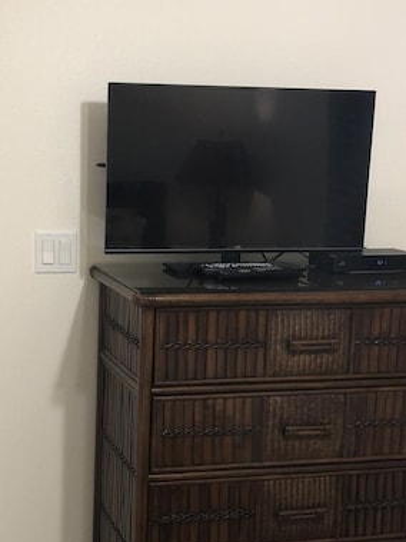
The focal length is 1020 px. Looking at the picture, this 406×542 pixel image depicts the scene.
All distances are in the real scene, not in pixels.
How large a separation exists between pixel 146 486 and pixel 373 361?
0.64m

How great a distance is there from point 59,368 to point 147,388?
0.55 meters

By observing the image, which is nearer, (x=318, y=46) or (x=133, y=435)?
(x=133, y=435)

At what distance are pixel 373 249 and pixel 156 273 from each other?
2.31 feet

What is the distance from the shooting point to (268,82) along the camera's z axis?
9.44 ft

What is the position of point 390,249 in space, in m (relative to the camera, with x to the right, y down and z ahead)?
(0.54, -0.06, 3.03)

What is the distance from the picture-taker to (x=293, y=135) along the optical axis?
8.89 ft

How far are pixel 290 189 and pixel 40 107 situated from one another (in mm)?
693

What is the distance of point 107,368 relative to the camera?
106 inches

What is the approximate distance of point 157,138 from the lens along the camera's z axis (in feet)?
8.48

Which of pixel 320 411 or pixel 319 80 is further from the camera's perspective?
pixel 319 80

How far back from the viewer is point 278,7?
2859mm

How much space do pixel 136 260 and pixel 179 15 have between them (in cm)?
67

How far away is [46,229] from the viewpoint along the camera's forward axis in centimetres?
272

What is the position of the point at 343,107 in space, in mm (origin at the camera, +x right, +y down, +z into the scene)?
(367, -426, 2760)

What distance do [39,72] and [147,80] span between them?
0.97 ft

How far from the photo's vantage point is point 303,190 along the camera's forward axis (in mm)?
2752

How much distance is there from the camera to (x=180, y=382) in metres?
2.34

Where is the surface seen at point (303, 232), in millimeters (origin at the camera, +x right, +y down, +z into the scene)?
(267, -101, 2768)

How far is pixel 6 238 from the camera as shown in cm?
270
